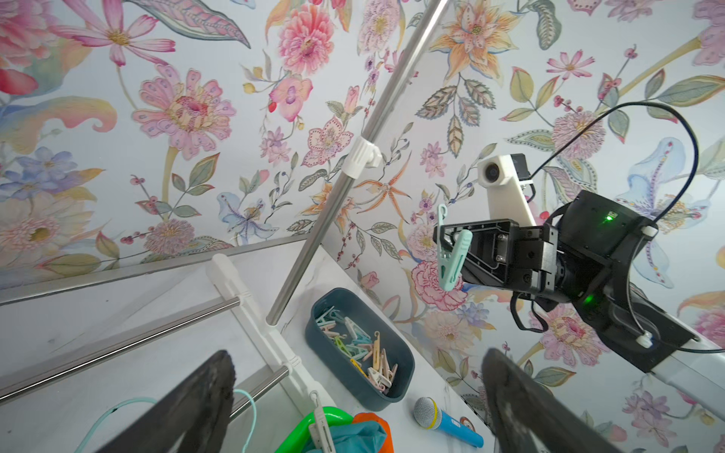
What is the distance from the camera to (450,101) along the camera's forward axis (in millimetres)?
684

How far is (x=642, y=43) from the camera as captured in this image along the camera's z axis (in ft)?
1.614

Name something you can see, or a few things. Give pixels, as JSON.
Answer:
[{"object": "pale teal hanger", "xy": [133, 401]}]

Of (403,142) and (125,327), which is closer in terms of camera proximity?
(125,327)

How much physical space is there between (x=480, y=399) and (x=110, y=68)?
99.2 centimetres

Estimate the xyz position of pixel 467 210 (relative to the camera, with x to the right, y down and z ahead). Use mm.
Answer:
(291, -25, 682)

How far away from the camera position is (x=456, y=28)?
66.3cm

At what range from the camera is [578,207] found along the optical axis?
279 millimetres

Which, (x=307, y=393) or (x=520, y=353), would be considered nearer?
(x=307, y=393)

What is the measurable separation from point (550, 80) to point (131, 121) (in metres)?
0.808

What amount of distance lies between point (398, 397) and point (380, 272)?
0.384 m

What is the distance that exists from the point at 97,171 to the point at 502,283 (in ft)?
1.855

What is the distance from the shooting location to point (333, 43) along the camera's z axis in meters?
0.542

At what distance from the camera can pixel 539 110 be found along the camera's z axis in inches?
23.03

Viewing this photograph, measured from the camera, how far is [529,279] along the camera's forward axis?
23.7 centimetres

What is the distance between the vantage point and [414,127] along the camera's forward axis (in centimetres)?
74.1

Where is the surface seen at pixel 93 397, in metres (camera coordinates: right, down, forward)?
(-0.336, 0.210, 0.321)

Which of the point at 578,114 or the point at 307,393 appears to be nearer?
the point at 307,393
